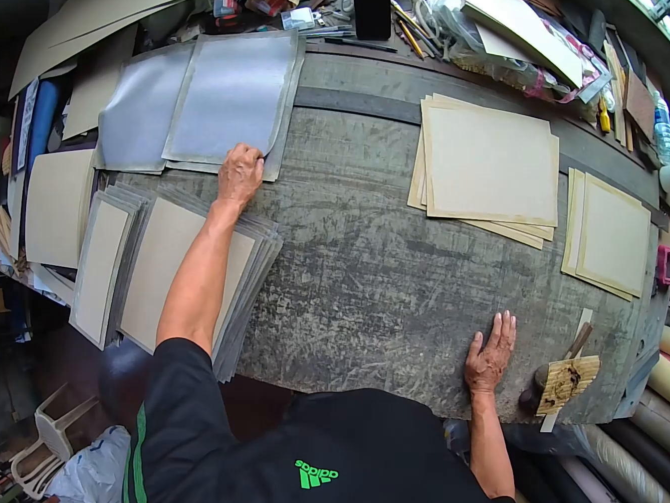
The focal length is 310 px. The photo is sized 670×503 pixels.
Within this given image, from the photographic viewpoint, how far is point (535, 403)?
50.0 cm

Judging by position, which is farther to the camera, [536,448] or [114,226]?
[536,448]

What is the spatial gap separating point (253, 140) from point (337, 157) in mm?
168

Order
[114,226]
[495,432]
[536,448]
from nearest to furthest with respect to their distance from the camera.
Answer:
[495,432] → [114,226] → [536,448]

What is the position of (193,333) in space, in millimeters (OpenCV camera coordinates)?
(-173, 100, 340)

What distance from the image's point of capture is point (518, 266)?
547mm

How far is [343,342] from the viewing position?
573 mm

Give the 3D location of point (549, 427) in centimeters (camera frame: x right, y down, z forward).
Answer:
(55.0, 40.8, 52.4)

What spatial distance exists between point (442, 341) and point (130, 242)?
660mm

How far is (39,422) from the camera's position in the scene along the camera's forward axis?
0.999 meters

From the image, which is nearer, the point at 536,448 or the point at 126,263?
the point at 126,263

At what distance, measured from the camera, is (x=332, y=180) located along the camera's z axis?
0.567m

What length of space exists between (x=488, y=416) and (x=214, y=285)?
20.56 inches

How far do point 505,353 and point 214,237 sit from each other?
0.571 meters

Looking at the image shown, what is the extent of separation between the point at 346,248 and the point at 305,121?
261mm

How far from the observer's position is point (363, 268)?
568 mm

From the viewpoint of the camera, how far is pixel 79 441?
1.196 m

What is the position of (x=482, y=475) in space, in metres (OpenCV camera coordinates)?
(0.257, 0.350, 0.359)

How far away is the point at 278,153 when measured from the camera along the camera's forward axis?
56.7 centimetres

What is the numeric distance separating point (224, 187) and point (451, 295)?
0.452m

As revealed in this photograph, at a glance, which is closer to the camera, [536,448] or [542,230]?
[542,230]

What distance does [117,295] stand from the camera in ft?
1.753

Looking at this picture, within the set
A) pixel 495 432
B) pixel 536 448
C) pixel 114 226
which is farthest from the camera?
pixel 536 448
